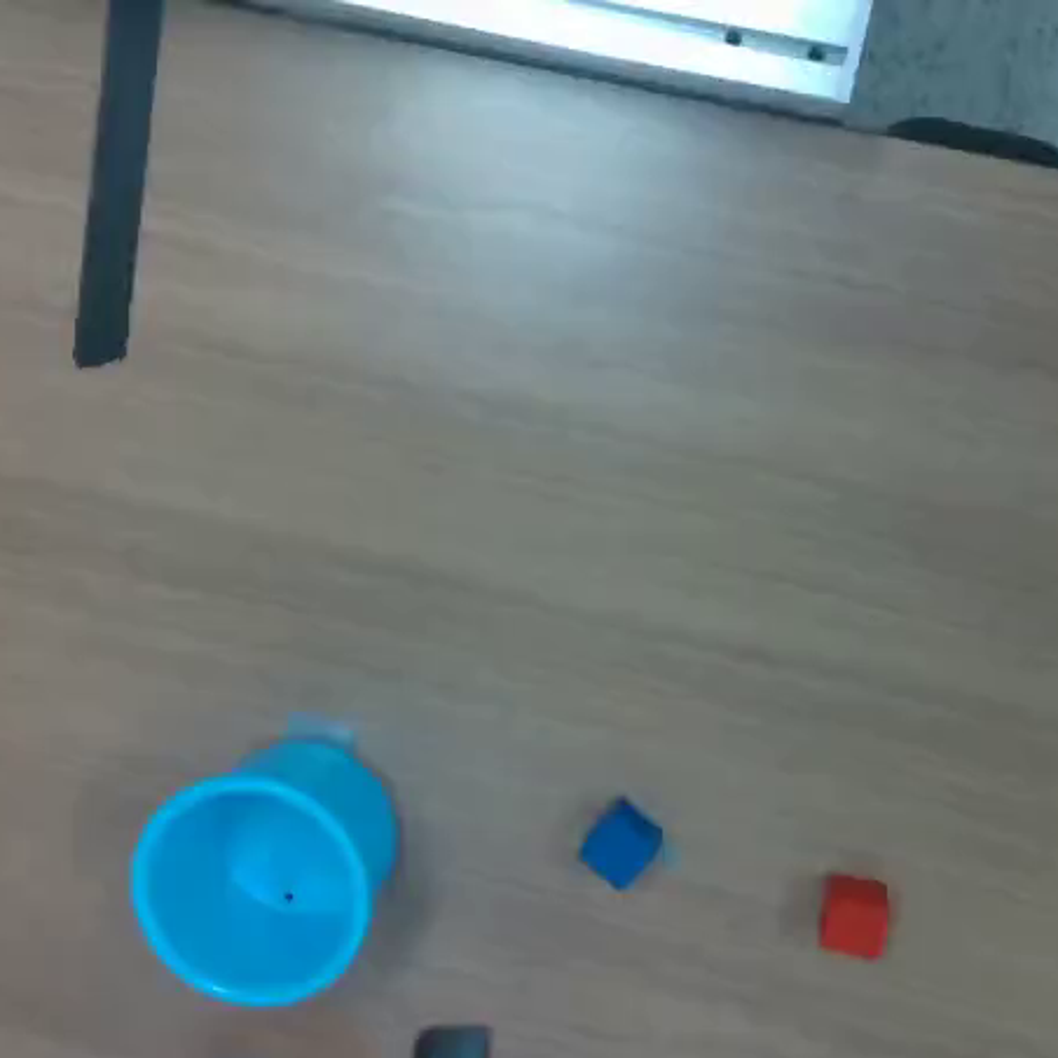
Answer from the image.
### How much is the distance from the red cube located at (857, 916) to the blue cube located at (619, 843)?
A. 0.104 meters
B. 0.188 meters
A. 0.104 meters

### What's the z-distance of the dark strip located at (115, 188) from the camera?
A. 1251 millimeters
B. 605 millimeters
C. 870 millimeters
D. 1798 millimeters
B. 605 millimeters

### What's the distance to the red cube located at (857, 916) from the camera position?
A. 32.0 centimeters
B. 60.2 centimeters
B. 60.2 centimeters

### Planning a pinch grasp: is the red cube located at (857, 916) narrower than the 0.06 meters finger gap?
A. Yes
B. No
A. Yes

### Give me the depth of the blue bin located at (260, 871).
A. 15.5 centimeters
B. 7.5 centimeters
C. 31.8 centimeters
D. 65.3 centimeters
D. 65.3 centimeters

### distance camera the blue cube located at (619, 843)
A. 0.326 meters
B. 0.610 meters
B. 0.610 meters

